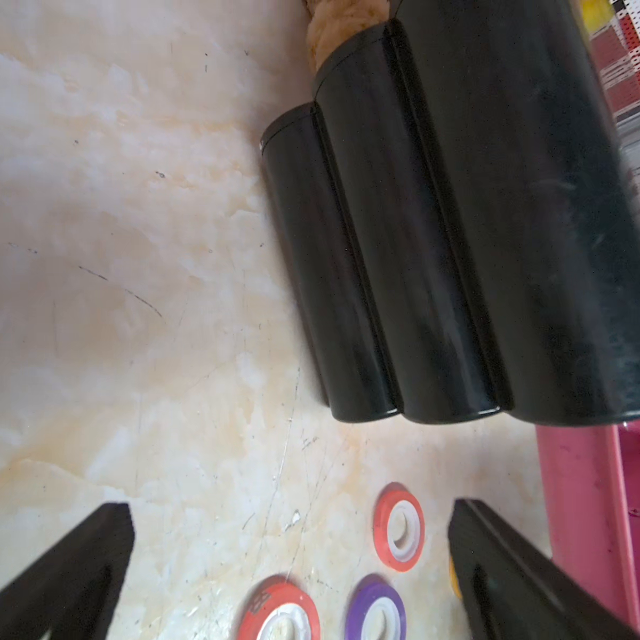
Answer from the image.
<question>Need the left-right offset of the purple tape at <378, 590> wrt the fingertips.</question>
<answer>Right 6.4 cm.</answer>
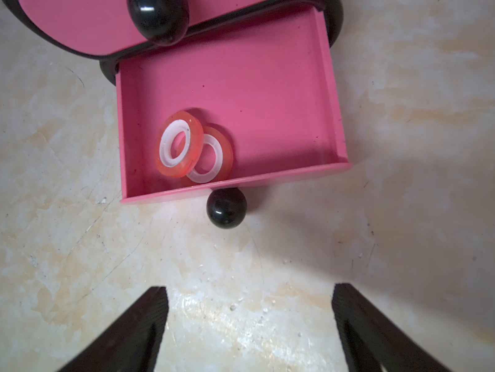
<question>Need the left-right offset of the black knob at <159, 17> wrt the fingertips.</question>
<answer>Left 4.5 cm.</answer>
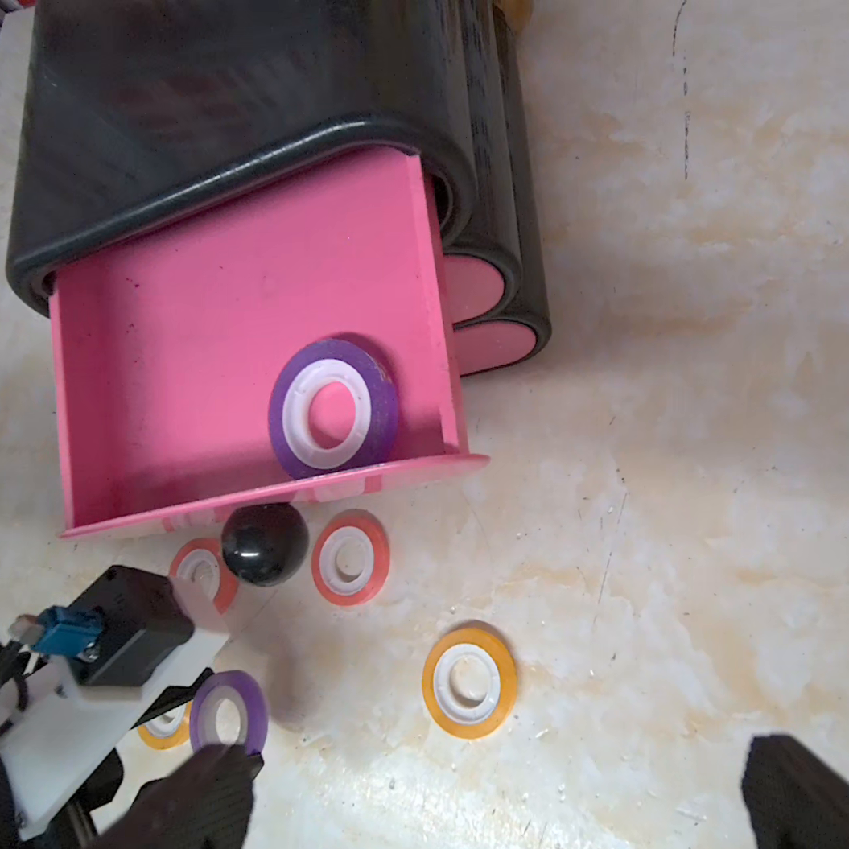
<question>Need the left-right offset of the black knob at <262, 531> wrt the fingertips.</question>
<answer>Left 8.5 cm.</answer>
